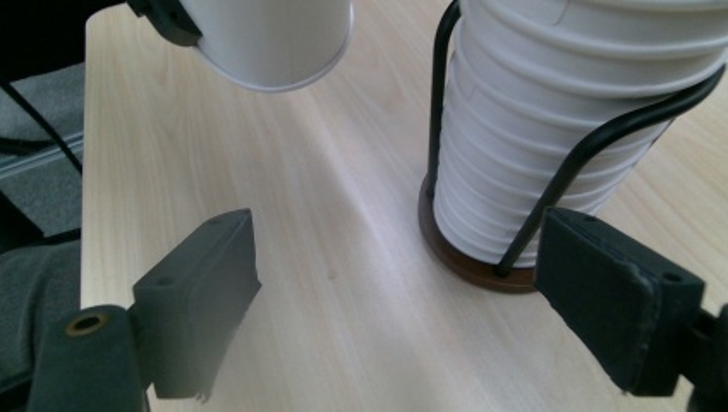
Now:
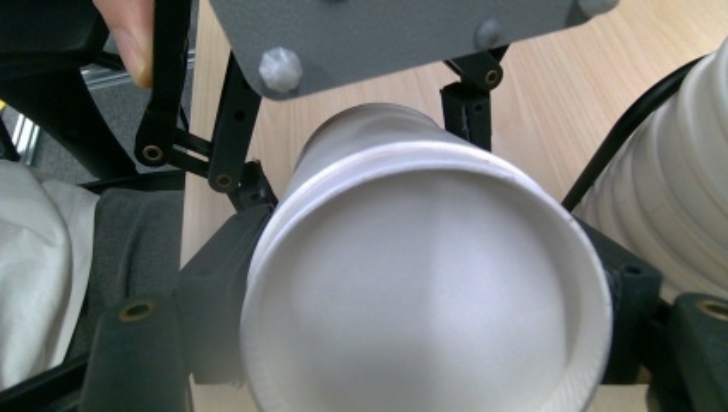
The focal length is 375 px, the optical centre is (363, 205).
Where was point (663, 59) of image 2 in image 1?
hidden
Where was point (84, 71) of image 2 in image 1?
out of view
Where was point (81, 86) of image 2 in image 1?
out of view
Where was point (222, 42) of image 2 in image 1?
[111, 80]
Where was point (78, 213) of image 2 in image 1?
out of view
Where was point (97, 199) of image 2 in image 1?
out of view
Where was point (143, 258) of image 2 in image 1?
[49, 308]
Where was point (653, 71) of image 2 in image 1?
hidden
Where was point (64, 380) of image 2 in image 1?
on the gripper
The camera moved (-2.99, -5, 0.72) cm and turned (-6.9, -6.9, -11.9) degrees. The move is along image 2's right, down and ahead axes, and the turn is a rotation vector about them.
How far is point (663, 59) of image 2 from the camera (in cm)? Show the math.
Same point in image 1: hidden, so can't triangulate
Depth ≈ 29.7 cm
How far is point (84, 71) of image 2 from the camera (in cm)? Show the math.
Same point in image 1: out of view, so can't triangulate
Depth ≈ 122.2 cm
